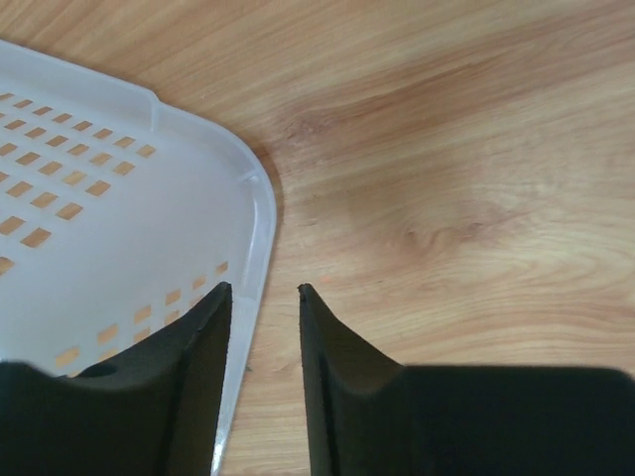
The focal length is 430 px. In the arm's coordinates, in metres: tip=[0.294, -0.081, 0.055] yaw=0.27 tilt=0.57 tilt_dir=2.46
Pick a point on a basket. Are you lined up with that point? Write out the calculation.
Basket: at (70, 203)
Going straight down, the gripper lands at: (299, 247)
Error right in the image: about -0.057 m
Error up in the image: about 0.032 m
Image right, in the arm's axes = (cos(yaw), sin(yaw)) = (cos(0.27), sin(0.27)) = (0.964, 0.267)
Image up, in the arm's axes = (-sin(yaw), cos(yaw)) = (-0.267, 0.964)
Move = error right * image right + error up * image up = -0.057 * (0.964, 0.267) + 0.032 * (-0.267, 0.964) = (-0.063, 0.016) m
Target = tip + move = (0.294, -0.081) + (-0.063, 0.016) = (0.231, -0.065) m
Length of the move = sqrt((-0.063)^2 + 0.016^2) = 0.065 m
Lined up (within 0.02 m)? 0.065 >= 0.02, so no
